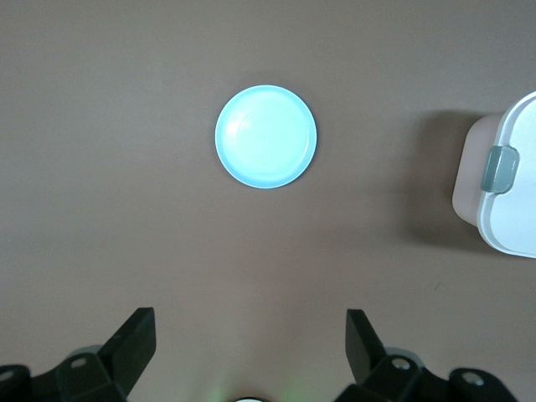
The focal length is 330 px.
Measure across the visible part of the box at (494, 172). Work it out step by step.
True span ≈ 20.5 cm
Edges: (494, 115), (494, 247)
Span in pixels = 247 - 115 = 132 px
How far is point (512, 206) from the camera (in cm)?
45.8
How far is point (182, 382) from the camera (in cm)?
71.3
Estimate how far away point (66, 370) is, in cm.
10.1
